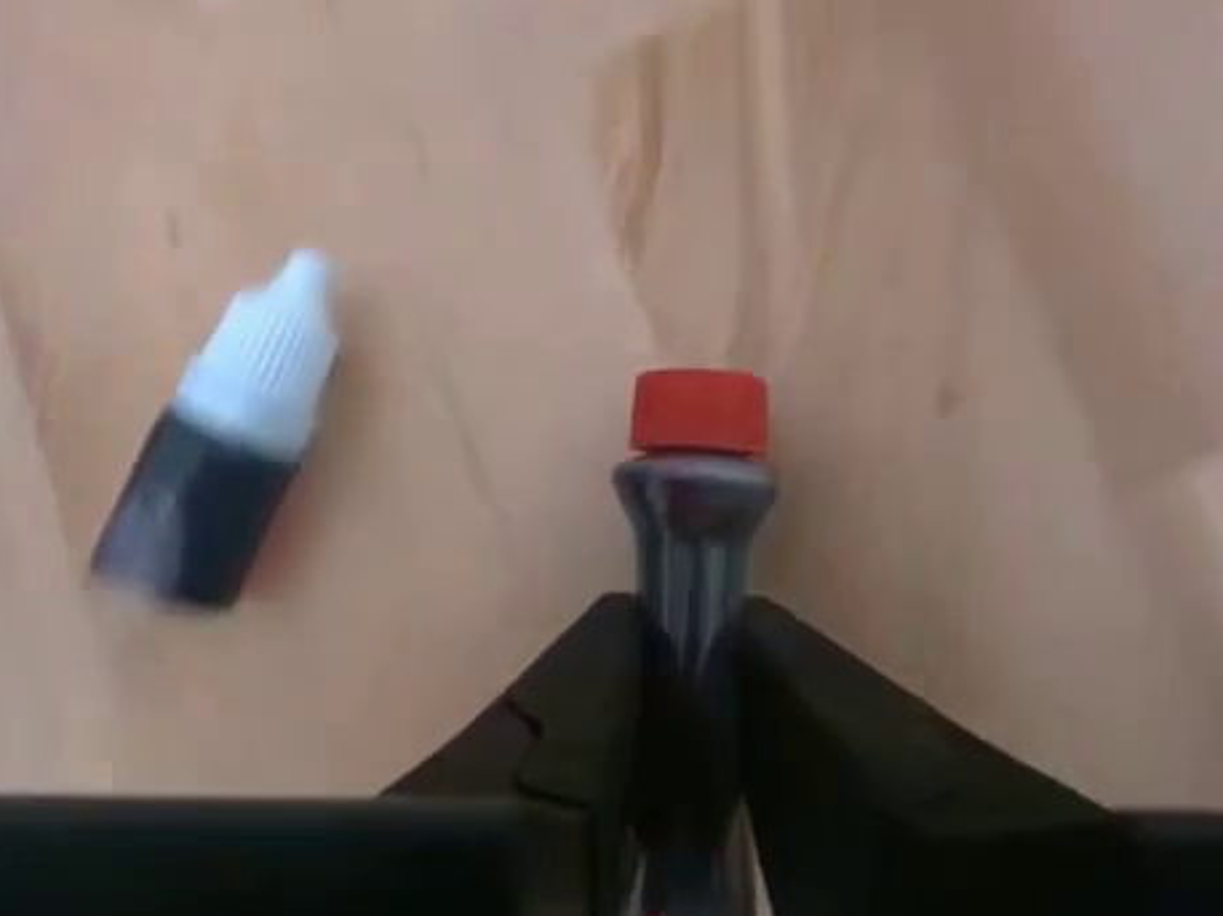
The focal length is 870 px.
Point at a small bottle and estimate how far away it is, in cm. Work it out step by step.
Pixel: (236, 428)
Opposite edges: (156, 594), (318, 251)
Size in pixels = sqrt((318 - 156)**2 + (594 - 251)**2) = 379 px
Real size ~ 4.9 cm
Distance from the camera = focal length * real size / size in pixels = 870 * 4.9 / 379 = 11.2 cm
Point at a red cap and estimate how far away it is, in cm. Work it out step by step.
Pixel: (698, 409)
Opposite edges: (635, 407), (768, 414)
Size in pixels = sqrt((768 - 635)**2 + (414 - 407)**2) = 133 px
Real size ~ 1.4 cm
Distance from the camera = focal length * real size / size in pixels = 870 * 1.4 / 133 = 9.2 cm
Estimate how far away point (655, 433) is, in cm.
9.4
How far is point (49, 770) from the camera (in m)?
0.12
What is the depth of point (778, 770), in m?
0.08
